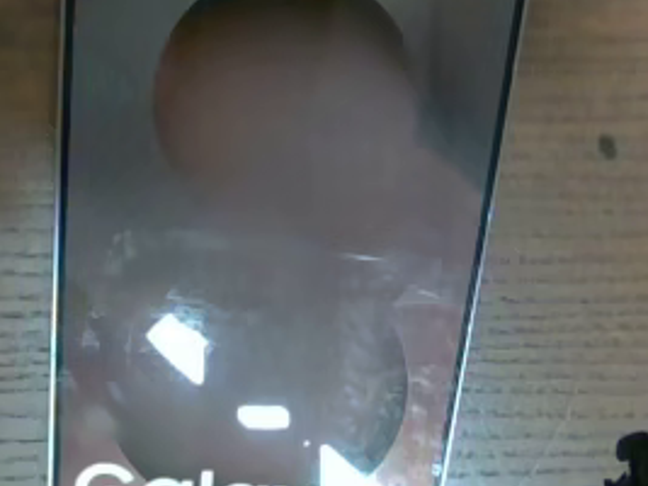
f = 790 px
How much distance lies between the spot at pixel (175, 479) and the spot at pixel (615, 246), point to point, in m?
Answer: Close to 0.097 m.
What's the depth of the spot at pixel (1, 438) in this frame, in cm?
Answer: 15.6 cm, roughly.
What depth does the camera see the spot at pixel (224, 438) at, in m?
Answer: 0.152 m or so.
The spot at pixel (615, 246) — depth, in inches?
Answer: About 6.3 in.
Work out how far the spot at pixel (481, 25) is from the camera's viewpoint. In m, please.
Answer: Roughly 0.133 m.
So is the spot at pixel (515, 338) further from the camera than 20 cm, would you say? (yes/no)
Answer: No.
